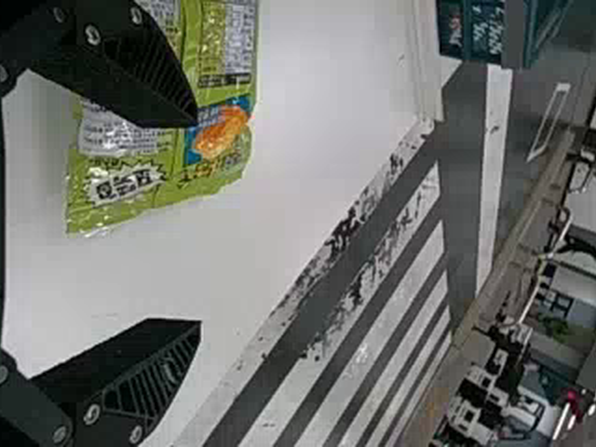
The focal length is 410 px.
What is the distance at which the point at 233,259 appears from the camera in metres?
0.481

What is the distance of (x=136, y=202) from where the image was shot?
326 mm

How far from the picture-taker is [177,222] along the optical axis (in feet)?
1.317

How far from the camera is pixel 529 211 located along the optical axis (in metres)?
6.538

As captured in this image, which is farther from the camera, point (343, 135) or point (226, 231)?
point (343, 135)

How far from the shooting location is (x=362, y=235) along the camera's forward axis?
2.371 meters

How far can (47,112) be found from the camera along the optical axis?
28.7 centimetres

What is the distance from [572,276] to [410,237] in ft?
43.145

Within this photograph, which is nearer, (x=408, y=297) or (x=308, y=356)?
(x=308, y=356)

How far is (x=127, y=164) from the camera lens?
12.18 inches

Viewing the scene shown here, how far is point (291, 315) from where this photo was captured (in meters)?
2.111

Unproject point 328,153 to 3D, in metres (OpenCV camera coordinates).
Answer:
(0.042, -0.094, 0.542)

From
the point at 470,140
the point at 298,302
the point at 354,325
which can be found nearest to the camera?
the point at 298,302

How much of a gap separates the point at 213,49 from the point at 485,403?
31.397ft

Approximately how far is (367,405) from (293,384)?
1.671 metres

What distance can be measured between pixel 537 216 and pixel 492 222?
2.678 m

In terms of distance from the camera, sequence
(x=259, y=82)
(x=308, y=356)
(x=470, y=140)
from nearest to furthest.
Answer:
(x=259, y=82), (x=308, y=356), (x=470, y=140)

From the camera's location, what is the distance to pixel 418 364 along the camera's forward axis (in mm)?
4724

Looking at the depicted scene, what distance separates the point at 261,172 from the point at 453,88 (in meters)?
2.508

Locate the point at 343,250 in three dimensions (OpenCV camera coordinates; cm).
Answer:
(26.1, 15.3, 227.8)

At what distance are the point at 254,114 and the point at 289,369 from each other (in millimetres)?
2127

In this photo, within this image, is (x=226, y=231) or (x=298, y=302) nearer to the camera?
(x=226, y=231)

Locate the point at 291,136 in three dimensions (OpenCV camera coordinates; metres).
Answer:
(-0.007, -0.101, 0.475)
